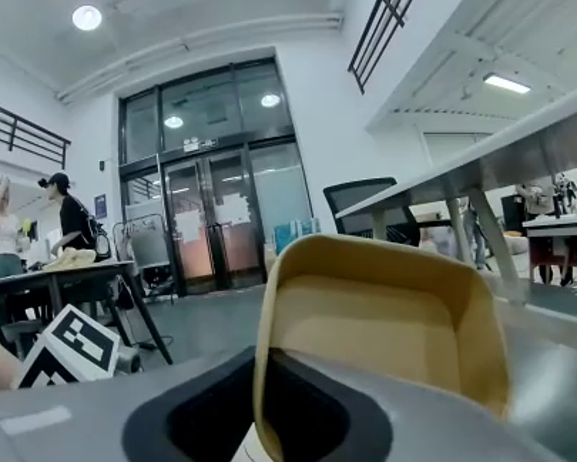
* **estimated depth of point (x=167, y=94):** 12.0 feet
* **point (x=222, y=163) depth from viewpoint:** 11.9 feet
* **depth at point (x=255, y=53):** 11.6 feet
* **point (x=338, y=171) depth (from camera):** 11.1 feet
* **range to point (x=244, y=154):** 11.9 feet
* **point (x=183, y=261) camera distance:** 11.5 feet
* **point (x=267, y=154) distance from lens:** 12.1 feet
